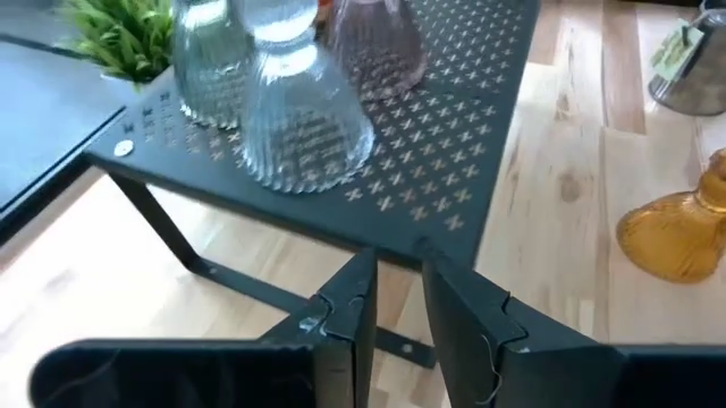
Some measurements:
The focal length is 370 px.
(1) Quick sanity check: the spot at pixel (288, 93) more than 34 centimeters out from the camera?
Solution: no
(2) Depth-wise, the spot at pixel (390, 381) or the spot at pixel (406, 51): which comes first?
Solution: When the spot at pixel (390, 381) and the spot at pixel (406, 51) are compared by distance to the camera, the closer is the spot at pixel (406, 51).
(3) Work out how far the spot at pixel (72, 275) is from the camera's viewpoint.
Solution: The z-distance from the camera to the spot at pixel (72, 275) is 31.6 centimeters.
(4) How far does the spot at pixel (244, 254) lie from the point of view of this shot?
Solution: The z-distance from the camera to the spot at pixel (244, 254) is 31.9 centimeters.
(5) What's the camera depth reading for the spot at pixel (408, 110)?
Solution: The spot at pixel (408, 110) is at a depth of 20.9 centimeters.
